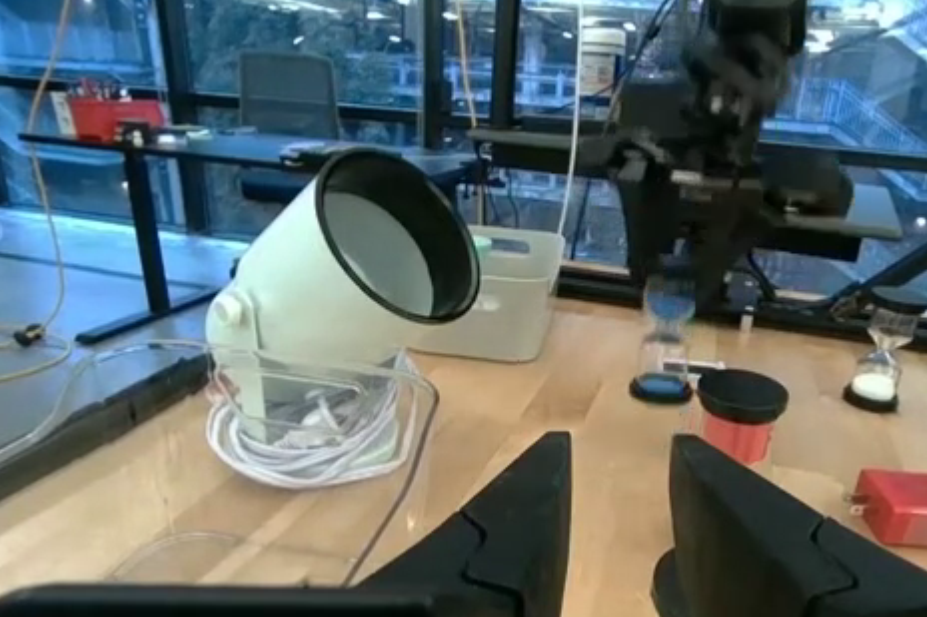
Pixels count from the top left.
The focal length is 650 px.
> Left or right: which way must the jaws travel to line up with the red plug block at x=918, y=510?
right
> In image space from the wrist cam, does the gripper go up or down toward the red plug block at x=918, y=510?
down
